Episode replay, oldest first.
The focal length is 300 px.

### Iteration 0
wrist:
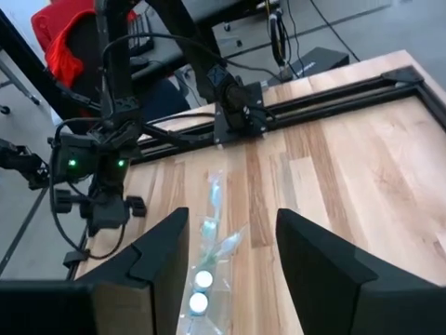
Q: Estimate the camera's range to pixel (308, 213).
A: Roughly 0.524 m.

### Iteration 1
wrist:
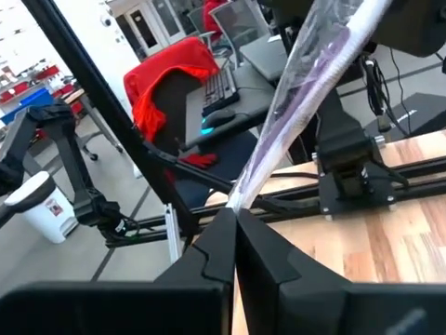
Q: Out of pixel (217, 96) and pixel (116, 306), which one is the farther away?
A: Pixel (217, 96).
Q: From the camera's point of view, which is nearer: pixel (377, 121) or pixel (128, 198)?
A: Pixel (377, 121).
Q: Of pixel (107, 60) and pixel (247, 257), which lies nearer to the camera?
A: Pixel (247, 257).
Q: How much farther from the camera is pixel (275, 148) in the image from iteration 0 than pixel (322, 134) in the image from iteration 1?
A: 0.148 m.
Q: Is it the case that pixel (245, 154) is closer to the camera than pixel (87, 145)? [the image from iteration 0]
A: No.
